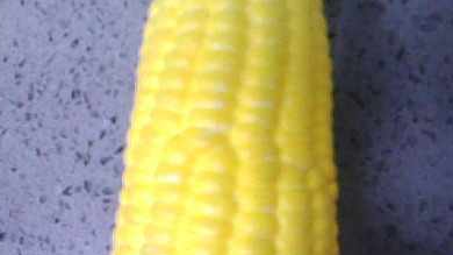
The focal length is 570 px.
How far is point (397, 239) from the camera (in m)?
0.14
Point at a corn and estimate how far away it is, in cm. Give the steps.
Location: (231, 217)
Endpoints: (119, 203), (335, 204)
Span in the image = √((335 − 119)² + (204 − 203)²) = 216 px
Actual span ≈ 4.1 cm
Distance from the camera = focal length × actual span / span in the image = 570 × 4.1 / 216 = 10.8 cm
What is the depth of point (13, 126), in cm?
15.5
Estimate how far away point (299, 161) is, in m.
0.10
